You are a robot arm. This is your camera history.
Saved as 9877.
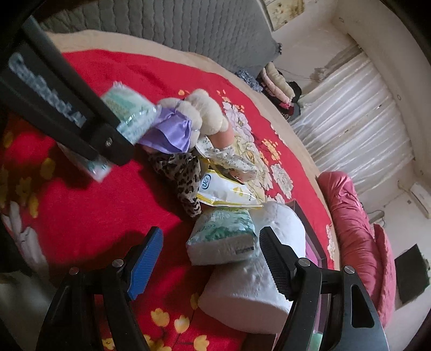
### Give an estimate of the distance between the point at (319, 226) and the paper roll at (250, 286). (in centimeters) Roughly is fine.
58

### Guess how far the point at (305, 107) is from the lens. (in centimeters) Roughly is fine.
218

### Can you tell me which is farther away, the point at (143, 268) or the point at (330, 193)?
point at (330, 193)

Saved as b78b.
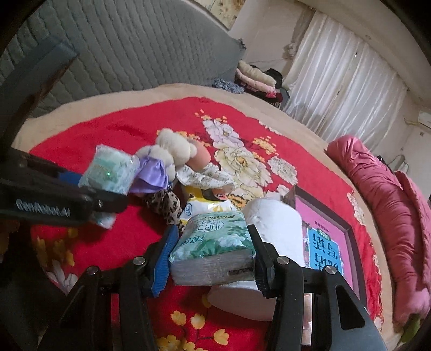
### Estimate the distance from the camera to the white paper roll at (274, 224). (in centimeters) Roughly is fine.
16

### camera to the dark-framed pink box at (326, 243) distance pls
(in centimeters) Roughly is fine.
27

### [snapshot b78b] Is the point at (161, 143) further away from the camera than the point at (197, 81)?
no

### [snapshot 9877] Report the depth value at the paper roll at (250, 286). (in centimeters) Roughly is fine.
9

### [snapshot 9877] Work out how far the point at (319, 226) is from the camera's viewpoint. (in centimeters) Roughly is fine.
52

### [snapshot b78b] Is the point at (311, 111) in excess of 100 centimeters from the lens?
yes

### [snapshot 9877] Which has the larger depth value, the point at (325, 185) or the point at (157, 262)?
point at (325, 185)

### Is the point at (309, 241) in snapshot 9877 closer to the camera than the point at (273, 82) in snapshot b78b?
yes

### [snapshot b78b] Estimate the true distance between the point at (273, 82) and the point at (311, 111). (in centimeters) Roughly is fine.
112

